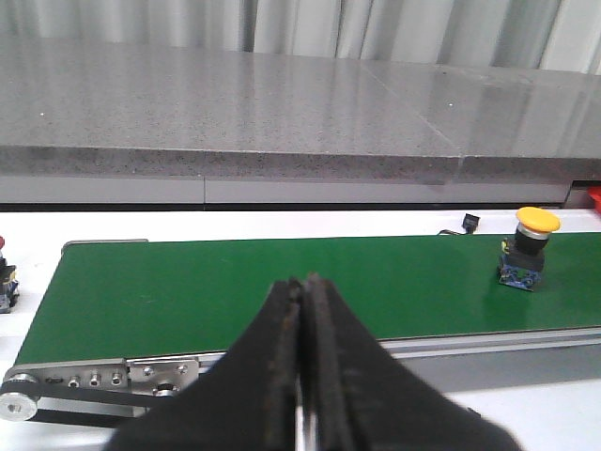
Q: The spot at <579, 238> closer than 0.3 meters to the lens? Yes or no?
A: No
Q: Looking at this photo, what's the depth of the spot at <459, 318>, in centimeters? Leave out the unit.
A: 40.6
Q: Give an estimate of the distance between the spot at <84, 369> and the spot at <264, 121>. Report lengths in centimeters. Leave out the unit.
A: 48.2
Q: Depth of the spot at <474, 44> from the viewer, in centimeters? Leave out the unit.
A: 130.1
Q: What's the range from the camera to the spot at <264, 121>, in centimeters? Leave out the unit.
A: 73.1
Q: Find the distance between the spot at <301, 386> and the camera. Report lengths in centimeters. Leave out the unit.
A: 10.1
